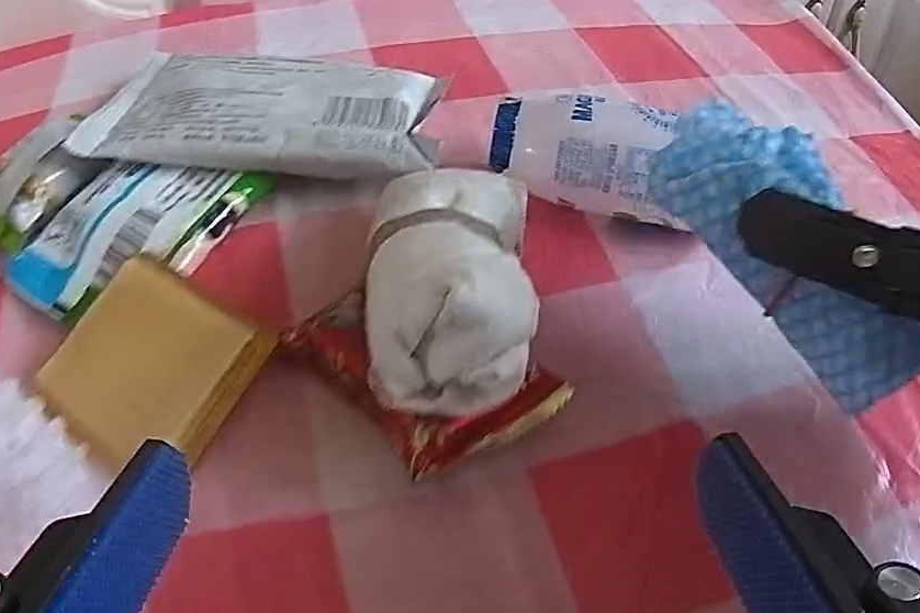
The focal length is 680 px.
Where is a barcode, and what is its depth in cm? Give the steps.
Location: (348, 111)
Opposite edges: (324, 111), (406, 115)
Size in the image = sqrt((406 - 324)**2 + (115 - 111)**2) = 82 px
Actual size ~ 3.1 cm
Distance from the camera = focal length * actual size / size in the image = 680 * 3.1 / 82 = 25.7 cm
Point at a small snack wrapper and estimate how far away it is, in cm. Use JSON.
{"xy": [331, 340], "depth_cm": 19.1}
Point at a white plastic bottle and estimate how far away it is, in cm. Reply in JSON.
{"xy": [581, 151], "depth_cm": 21.7}
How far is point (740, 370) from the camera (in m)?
0.21
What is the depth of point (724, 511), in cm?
9.8
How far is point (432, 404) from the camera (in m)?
0.16
